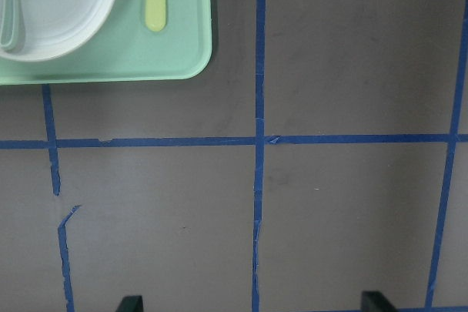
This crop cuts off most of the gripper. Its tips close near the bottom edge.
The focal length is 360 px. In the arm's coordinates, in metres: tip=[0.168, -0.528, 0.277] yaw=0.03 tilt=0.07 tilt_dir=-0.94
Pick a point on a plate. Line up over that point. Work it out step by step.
Plate: pixel (51, 18)
Spot straight below the gripper: (225, 183)
Error right in the image ≈ -0.181 m
Error up in the image ≈ 0.190 m
Image right, in the arm's axes = (cos(yaw), sin(yaw)) = (cos(0.03), sin(0.03)) = (1.000, 0.030)
Image up, in the arm's axes = (-sin(yaw), cos(yaw)) = (-0.030, 1.000)
Move = error right × image right + error up × image up = -0.181 × (1.000, 0.030) + 0.190 × (-0.030, 1.000) = (-0.187, 0.185) m
New position = tip + move = (0.168, -0.528) + (-0.187, 0.185) = (-0.019, -0.343) m
Distance to move = √((-0.187)² + 0.185²) = 0.263 m
Already lined up (within 0.02 m)? 0.263 ≥ 0.02, so no
